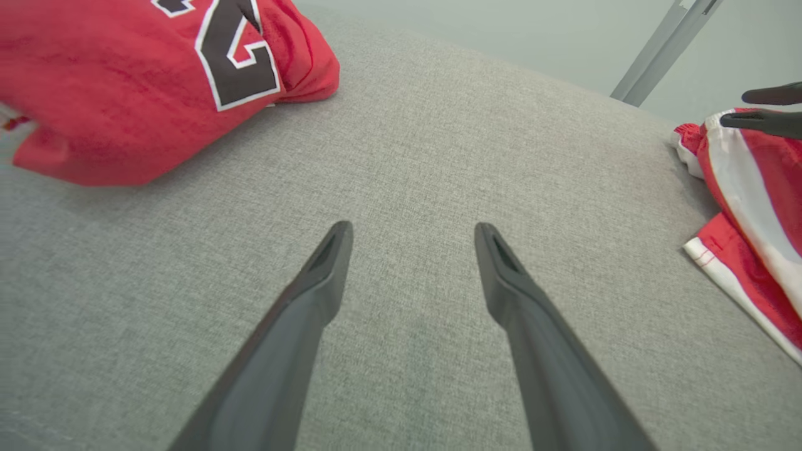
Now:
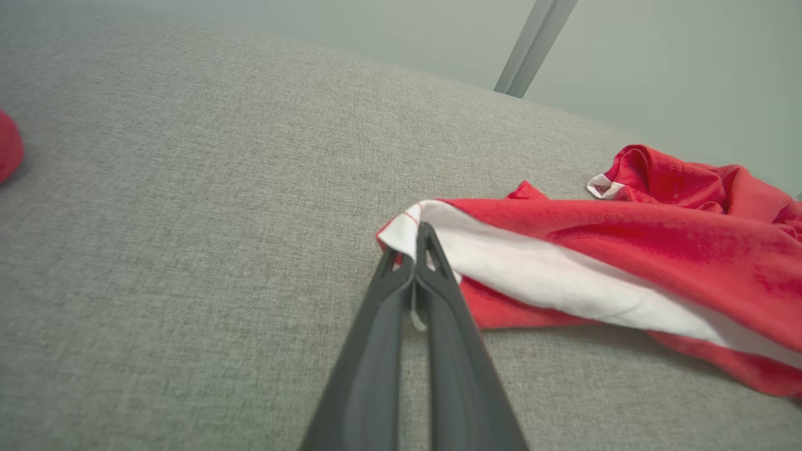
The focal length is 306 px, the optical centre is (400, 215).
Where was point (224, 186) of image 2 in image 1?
[437, 119]
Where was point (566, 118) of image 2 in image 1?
[677, 125]
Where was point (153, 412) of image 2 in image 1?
[421, 205]
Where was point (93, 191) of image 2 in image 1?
[372, 109]
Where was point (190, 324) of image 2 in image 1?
[432, 176]
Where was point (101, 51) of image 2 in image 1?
[346, 37]
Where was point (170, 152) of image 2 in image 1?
[405, 98]
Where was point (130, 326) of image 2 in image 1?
[405, 170]
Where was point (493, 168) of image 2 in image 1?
[608, 143]
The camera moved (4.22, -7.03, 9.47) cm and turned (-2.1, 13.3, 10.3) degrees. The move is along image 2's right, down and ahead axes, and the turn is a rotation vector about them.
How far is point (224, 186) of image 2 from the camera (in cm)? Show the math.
In image 1: (437, 119)
Lens distortion: small
Corrected for the turn = (437, 119) rotated by (2.1, -13.3, -10.3) degrees = (347, 107)
Shift in x = 347 - 224 = 123 px
Pixels from centre = 347 - 400 = -53 px
Depth = (focal length * move right - pixels from centre * move ahead) / shift = (306 * 4.22 - (-53) * 9.47) / 123 = (1291.32 - (-501.91)) / 123 = 1793.23 / 123 = 14.6 cm
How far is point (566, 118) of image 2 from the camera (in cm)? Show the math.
In image 1: (677, 125)
Lens distortion: too large to triangulate
Depth by eye ~ 33.5 cm
